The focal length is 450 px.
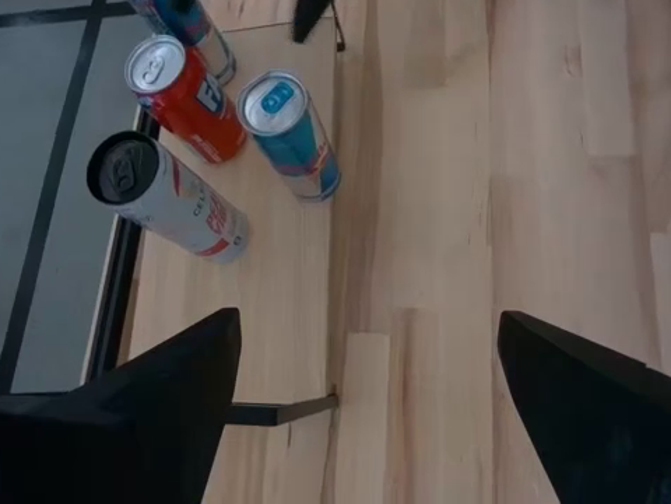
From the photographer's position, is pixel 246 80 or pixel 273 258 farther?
pixel 246 80

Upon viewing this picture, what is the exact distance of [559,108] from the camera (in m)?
0.460

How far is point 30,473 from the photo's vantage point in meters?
0.040

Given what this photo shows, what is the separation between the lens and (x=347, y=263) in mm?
463

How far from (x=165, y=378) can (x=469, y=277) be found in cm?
39.7

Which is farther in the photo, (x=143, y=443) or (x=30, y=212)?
(x=30, y=212)

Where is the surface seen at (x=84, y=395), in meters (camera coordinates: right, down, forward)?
(-0.035, 0.020, 0.062)

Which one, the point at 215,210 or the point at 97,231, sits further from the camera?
the point at 97,231

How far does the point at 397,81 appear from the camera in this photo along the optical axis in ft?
1.669

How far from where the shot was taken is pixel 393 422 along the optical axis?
413mm

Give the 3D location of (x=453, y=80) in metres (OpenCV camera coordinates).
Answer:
(0.129, -0.187, 0.494)

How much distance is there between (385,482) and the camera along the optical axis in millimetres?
400

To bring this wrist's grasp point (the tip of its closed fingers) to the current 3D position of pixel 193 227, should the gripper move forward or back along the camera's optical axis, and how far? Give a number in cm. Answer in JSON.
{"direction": "forward", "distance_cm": 25.2}

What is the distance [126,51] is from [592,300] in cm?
198.8

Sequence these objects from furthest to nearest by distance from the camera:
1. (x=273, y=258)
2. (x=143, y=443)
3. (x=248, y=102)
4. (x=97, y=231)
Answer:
(x=97, y=231), (x=273, y=258), (x=248, y=102), (x=143, y=443)

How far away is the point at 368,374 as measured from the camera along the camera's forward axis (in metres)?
0.429

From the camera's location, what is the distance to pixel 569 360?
0.081m

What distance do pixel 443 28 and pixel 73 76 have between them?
187.0cm

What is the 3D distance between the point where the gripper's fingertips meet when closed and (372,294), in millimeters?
341

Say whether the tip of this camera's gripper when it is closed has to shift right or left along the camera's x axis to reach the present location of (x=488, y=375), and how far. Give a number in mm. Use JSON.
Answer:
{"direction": "right", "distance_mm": 128}

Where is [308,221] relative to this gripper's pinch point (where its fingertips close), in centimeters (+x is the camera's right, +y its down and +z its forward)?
(-3.7, -4.9, 32.5)

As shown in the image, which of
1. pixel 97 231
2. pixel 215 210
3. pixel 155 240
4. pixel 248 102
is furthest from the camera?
pixel 97 231

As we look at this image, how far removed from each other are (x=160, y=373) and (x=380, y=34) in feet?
1.780

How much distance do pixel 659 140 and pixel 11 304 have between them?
1.889 meters

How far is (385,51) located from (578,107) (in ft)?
0.715

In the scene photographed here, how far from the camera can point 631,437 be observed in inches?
2.66

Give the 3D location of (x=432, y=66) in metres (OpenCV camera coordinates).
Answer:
(0.109, -0.207, 0.505)
